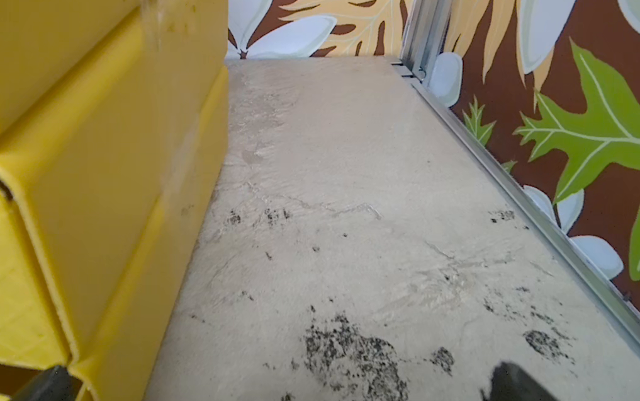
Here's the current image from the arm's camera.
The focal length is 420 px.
pixel (629, 334) depth (centimetres): 27
depth separation pixel (84, 152) to pixel (107, 285) (centimetres): 3
pixel (80, 80) z distance from camera (centimetres): 11
depth to pixel (236, 321) (centimetres): 23
